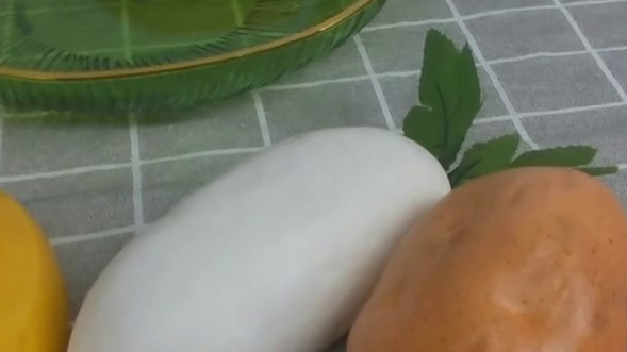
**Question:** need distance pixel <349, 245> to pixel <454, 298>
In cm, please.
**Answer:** ~5.3 cm

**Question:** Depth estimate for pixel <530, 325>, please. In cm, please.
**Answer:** ~22.1 cm

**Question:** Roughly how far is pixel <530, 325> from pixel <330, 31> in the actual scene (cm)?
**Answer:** ~18.5 cm

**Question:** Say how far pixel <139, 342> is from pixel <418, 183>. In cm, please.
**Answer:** ~9.6 cm

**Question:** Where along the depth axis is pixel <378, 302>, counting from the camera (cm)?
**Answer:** ~25.0 cm

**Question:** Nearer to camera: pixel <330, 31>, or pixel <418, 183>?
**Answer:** Pixel <418, 183>

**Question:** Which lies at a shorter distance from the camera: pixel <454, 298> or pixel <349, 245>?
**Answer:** Pixel <454, 298>

